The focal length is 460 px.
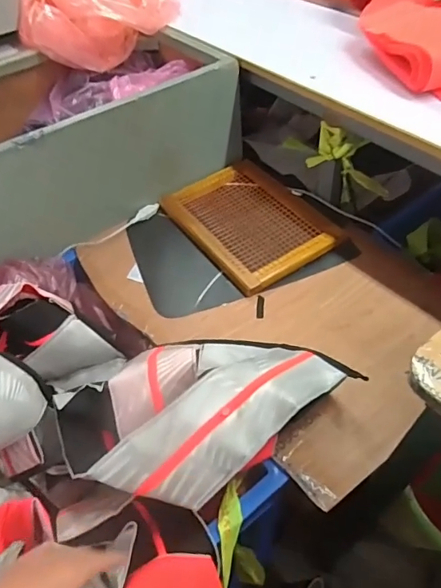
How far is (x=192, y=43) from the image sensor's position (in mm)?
1031

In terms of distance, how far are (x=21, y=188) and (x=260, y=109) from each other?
2.779 ft

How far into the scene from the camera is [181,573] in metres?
0.57

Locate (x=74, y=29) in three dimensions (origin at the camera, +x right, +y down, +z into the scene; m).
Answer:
(-0.313, -0.568, 0.988)

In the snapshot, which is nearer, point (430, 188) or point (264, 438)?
point (264, 438)

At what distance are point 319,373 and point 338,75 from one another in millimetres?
541

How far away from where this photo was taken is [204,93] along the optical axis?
0.91 metres

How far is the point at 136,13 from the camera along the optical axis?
1.02 metres

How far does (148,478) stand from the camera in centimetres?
57.5

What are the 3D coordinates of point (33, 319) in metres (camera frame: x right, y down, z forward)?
(-0.289, 0.040, 0.709)

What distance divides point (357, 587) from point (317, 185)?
2.701 feet

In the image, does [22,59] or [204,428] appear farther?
[22,59]

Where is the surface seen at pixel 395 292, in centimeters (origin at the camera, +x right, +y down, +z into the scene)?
(30.4, -0.3, 79.8)

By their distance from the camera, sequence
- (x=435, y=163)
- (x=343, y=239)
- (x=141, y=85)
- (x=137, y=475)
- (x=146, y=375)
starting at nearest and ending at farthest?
(x=137, y=475) < (x=146, y=375) < (x=435, y=163) < (x=343, y=239) < (x=141, y=85)

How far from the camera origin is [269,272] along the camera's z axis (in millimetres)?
831

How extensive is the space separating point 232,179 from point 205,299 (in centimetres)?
32.3

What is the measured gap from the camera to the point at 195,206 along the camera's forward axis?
94.9 centimetres

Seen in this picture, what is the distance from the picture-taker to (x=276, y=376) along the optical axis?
2.104 feet

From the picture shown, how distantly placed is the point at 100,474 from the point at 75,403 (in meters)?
0.12

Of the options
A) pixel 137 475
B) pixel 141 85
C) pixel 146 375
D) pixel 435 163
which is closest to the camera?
pixel 137 475

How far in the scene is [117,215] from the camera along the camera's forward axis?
3.084 feet

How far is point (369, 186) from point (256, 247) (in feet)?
0.87

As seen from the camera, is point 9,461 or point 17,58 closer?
point 9,461
